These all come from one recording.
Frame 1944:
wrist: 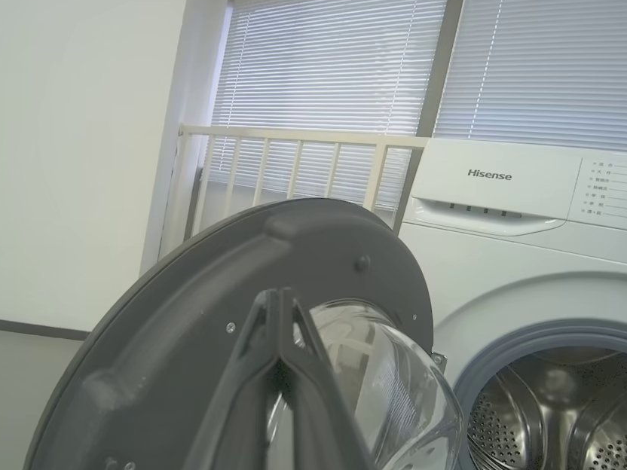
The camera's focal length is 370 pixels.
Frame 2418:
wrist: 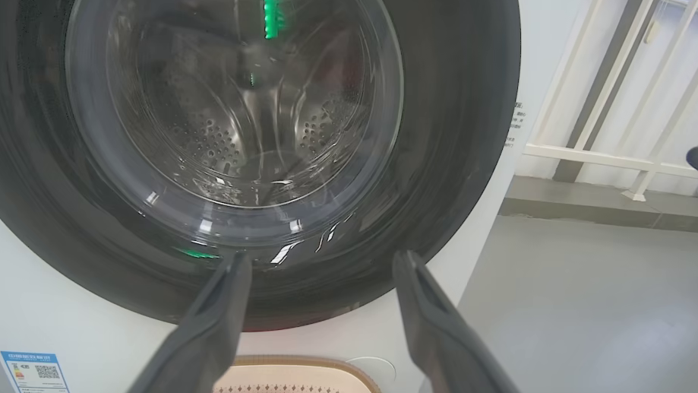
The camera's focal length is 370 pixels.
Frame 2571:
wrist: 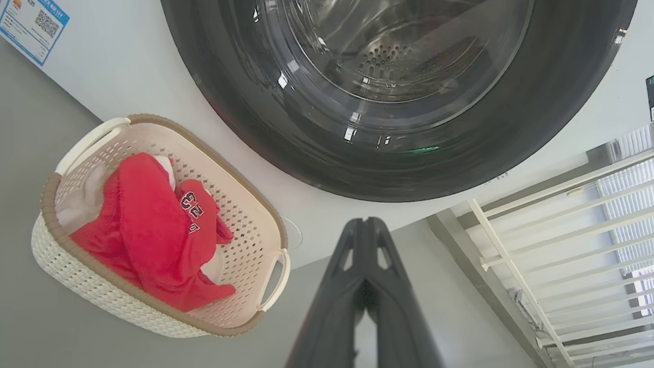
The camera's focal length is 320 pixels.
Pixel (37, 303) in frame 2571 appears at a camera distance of 0.400 metres.
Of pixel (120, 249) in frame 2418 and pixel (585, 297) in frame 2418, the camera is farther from pixel (585, 297) in frame 2418.
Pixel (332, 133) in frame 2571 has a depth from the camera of 0.455 metres.
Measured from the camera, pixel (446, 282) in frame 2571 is 1.503 metres away.
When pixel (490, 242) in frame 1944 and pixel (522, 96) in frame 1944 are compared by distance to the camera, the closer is pixel (490, 242) in frame 1944.
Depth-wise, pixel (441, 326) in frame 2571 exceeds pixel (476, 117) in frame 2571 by 0.871 metres.
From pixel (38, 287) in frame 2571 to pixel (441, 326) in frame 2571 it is 1.279 metres.
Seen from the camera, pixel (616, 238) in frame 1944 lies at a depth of 0.462 metres.
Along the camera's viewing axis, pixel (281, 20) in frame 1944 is 1.561 metres out.
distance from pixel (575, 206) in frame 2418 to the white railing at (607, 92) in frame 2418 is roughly 0.463 metres
